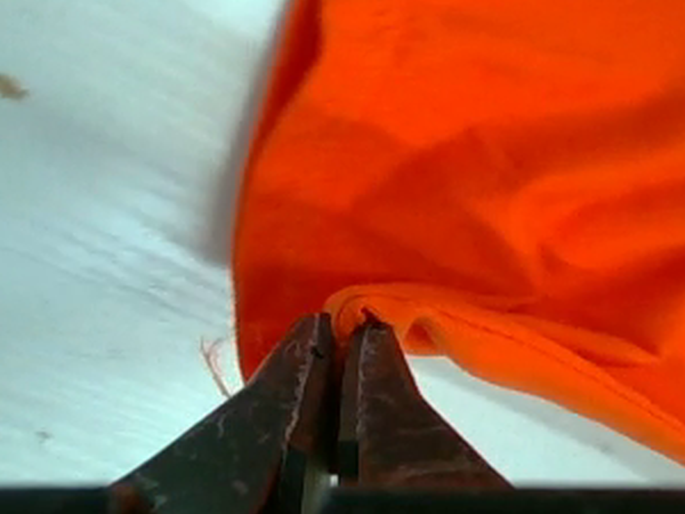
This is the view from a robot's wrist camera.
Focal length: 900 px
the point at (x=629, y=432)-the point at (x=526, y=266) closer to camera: The point at (x=526, y=266)
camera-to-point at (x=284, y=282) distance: 20 centimeters
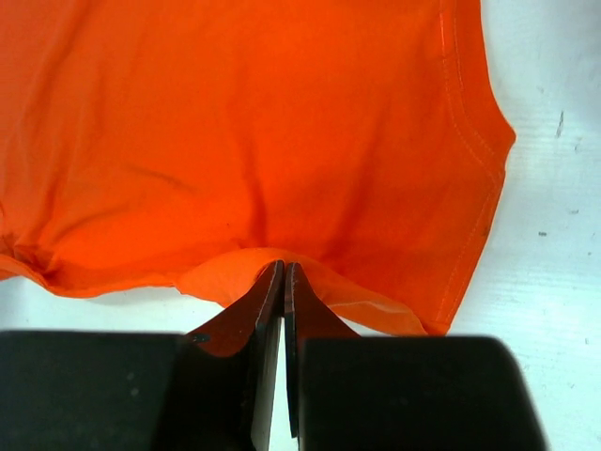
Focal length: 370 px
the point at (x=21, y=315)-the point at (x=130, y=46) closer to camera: The point at (x=130, y=46)
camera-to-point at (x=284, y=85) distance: 30 centimeters
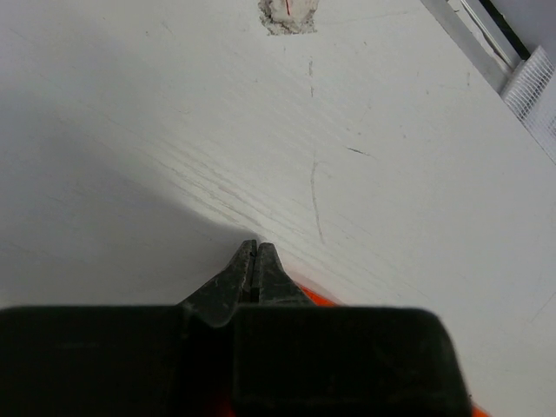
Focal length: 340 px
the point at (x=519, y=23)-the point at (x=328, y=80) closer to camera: The point at (x=328, y=80)
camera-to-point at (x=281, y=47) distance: 14 centimeters
